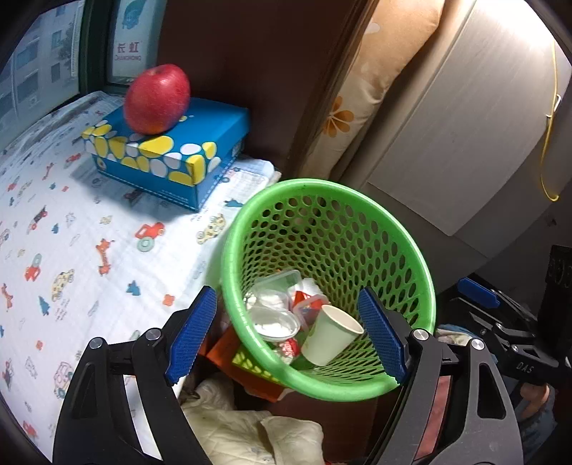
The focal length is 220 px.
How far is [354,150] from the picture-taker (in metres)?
0.767

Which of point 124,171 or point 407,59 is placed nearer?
point 124,171

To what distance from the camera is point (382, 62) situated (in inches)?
15.44

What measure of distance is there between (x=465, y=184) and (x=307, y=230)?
489mm

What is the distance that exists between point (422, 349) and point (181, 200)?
0.279 meters

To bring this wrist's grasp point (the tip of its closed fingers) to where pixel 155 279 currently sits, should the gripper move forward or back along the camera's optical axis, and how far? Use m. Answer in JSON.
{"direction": "forward", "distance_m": 0.070}

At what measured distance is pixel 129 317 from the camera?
0.169m

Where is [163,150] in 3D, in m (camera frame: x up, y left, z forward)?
(0.088, 0.134, 0.200)

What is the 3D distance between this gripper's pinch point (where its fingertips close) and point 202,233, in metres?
0.162

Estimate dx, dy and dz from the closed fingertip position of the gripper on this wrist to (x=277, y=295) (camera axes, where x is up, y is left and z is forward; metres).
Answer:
(-0.086, 0.019, 0.272)

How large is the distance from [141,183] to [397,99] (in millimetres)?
652

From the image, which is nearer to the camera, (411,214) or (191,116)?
(191,116)

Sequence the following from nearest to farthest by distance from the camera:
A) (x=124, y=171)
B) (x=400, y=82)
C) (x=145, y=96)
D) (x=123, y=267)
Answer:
(x=145, y=96) → (x=123, y=267) → (x=124, y=171) → (x=400, y=82)

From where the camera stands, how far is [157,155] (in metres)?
0.196

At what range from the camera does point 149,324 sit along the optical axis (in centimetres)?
17.2

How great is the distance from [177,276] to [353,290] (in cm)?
29.6

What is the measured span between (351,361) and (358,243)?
0.615 feet

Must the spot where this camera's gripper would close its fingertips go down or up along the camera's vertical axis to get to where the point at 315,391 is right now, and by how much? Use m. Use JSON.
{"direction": "down", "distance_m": 0.090}

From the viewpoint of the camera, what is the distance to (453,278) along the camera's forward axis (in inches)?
28.90

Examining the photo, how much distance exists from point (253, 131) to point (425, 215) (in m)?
0.554

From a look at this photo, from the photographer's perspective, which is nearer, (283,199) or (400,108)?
(283,199)

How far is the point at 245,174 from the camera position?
1.081 ft

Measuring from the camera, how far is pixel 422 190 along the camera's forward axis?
1.751 ft

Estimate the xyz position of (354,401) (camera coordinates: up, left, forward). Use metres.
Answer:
(-0.144, -0.056, 0.140)

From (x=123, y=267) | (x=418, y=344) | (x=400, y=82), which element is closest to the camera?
(x=418, y=344)

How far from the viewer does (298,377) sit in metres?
0.142

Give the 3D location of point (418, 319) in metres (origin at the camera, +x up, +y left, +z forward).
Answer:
(-0.113, -0.168, 0.232)
